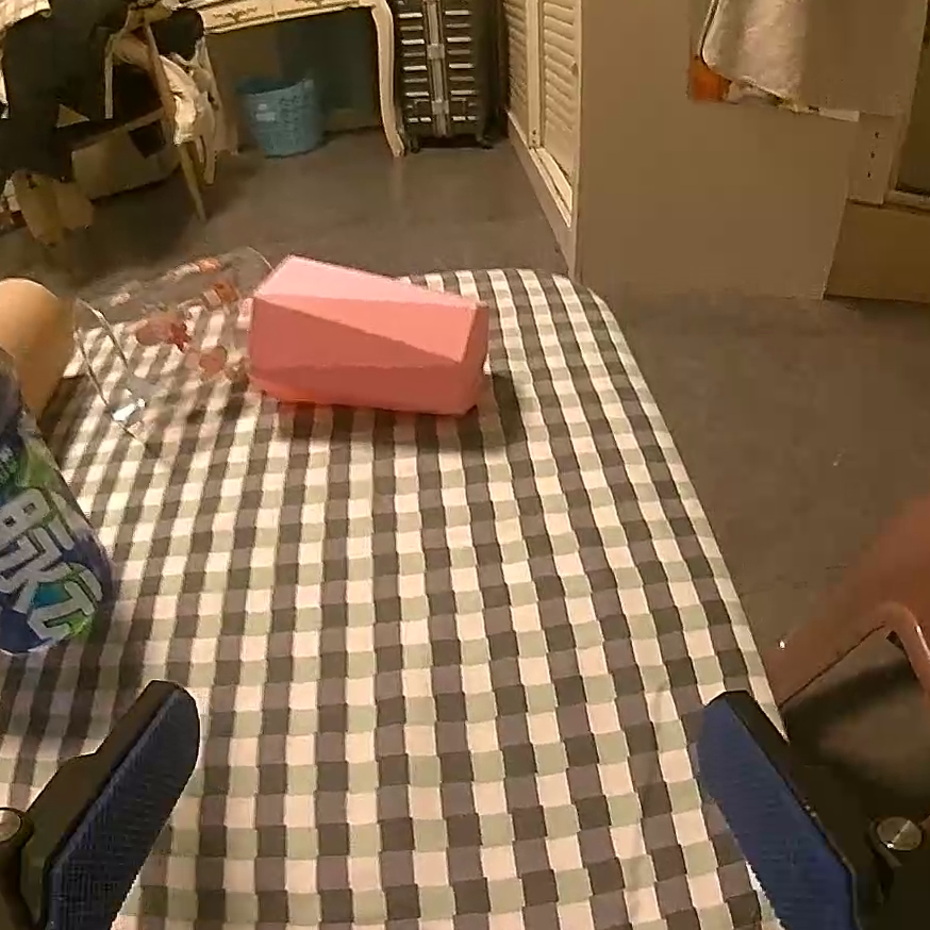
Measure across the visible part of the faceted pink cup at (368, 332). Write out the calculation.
True size ≈ 5.9 cm
Endpoints: (360, 408), (376, 274)
Apparent size = sqrt((376 - 360)^2 + (408 - 274)^2) = 135 px
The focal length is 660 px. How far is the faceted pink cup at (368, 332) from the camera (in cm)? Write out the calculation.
Depth = focal length * true size / apparent size = 660 * 5.9 / 135 = 28.8 cm
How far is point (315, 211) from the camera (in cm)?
177.8
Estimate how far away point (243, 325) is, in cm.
29.8
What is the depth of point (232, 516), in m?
0.260
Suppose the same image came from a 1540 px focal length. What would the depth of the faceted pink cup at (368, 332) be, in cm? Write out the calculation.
Depth = focal length * true size / apparent size = 1540 * 5.9 / 135 = 67.3 cm
